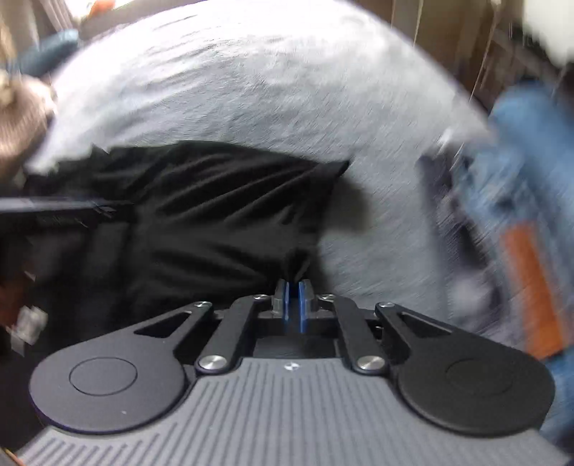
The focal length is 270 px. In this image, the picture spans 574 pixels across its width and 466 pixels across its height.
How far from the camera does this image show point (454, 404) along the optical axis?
0.130ft

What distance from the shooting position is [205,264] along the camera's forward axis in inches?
6.48

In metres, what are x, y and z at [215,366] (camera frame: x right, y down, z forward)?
(-0.018, 0.032, 0.055)

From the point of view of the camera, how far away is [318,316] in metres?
0.091

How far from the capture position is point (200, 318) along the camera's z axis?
78 mm

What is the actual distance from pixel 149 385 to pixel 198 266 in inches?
4.85

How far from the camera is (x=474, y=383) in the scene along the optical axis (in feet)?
0.145

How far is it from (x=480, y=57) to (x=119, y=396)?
1.521 meters

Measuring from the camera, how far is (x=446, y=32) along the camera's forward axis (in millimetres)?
851

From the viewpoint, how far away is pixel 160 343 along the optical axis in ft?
0.199

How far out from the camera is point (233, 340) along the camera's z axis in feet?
0.218

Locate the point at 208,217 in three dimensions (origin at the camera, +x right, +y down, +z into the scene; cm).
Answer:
(-6.2, -1.0, 18.8)

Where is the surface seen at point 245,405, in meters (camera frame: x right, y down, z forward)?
(-0.010, 0.035, 0.045)

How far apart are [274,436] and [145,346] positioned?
0.138ft

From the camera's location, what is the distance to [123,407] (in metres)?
0.038

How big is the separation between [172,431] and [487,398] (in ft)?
0.214

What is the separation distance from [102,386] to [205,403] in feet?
0.084
